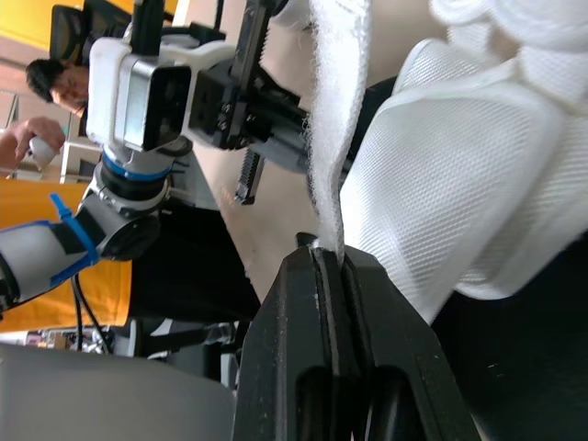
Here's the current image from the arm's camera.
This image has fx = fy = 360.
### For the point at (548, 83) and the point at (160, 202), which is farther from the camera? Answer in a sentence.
Between the point at (548, 83) and the point at (160, 202), the greater distance from the camera belongs to the point at (160, 202).

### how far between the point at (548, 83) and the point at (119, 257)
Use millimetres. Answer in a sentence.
The straight-line distance between the point at (548, 83) and the point at (119, 257) is 347 mm.

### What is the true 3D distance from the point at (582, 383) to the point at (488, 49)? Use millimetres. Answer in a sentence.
Measured point to point, the point at (582, 383) and the point at (488, 49) are 125 mm apart.

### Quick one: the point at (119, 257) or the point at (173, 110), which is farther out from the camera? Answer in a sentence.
Comparing the point at (173, 110) with the point at (119, 257), the object at greater depth is the point at (119, 257).

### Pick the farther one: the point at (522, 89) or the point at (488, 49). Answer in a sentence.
Between the point at (522, 89) and the point at (488, 49), the one lying at greater depth is the point at (488, 49).

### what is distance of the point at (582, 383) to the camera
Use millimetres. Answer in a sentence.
The z-distance from the camera to the point at (582, 383) is 121 mm.

